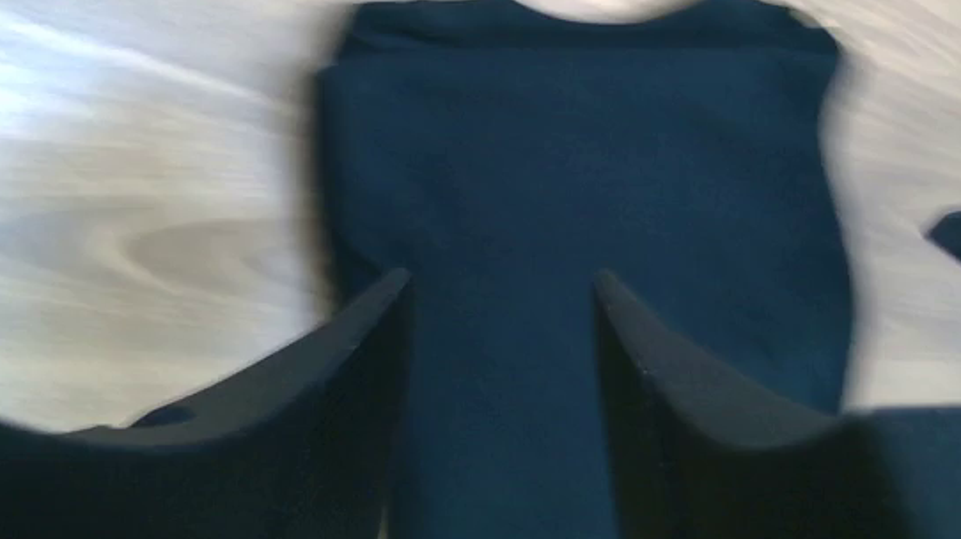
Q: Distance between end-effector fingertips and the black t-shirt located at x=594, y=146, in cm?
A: 15.4 cm.
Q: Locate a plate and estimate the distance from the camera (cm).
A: Not in view.
